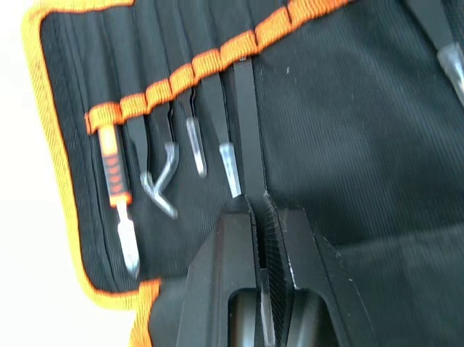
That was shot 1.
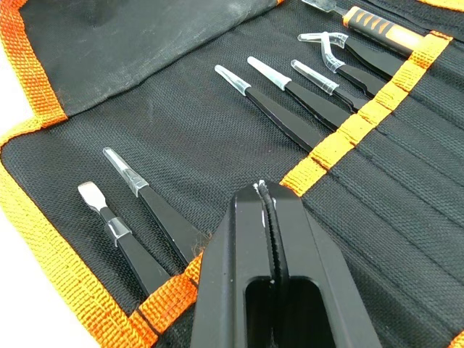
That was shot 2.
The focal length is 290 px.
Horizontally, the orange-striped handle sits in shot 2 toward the right.
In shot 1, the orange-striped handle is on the left.
